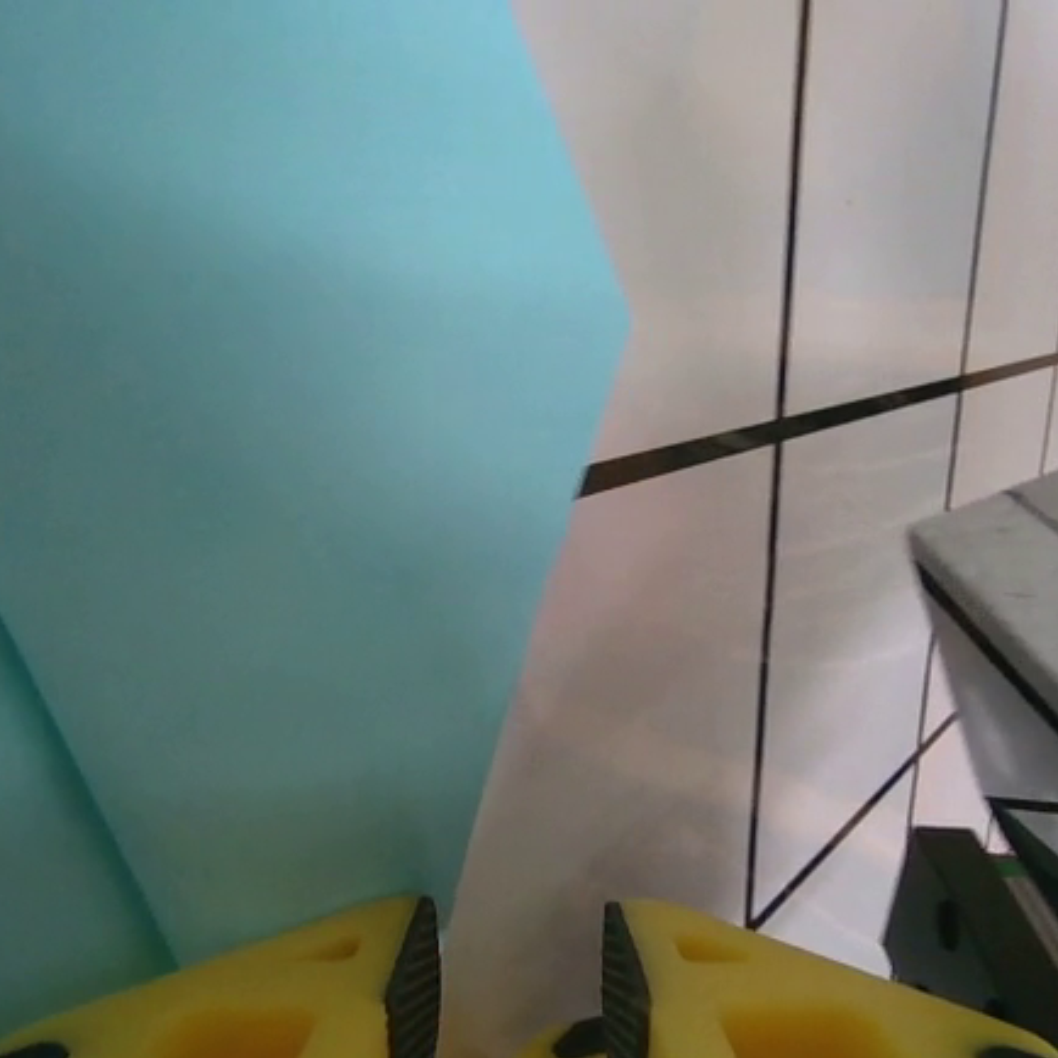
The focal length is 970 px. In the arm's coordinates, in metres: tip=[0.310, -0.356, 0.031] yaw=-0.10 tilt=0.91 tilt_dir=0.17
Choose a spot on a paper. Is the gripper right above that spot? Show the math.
Paper: pixel (220, 488)
Going straight down, the gripper lands at: (377, 873)
Offset right in the image ≈ -0.017 m
Offset up in the image ≈ 0.045 m
Image right, in the arm's axes = (cos(yaw), sin(yaw)) = (cos(-0.10), sin(-0.10)) = (0.995, -0.100)
Image up, in the arm's axes = (-sin(yaw), cos(yaw)) = (0.100, 0.995)
Move = offset right × image right + offset up × image up = -0.017 × (0.995, -0.100) + 0.045 × (0.100, 0.995) = (-0.012, 0.046) m
Target = tip + move = (0.310, -0.356) + (-0.012, 0.046) = (0.298, -0.310) m
Distance to move = √((-0.012)² + 0.046²) = 0.048 m
Lined up (within 0.02 m)? 0.048 ≥ 0.02, so no
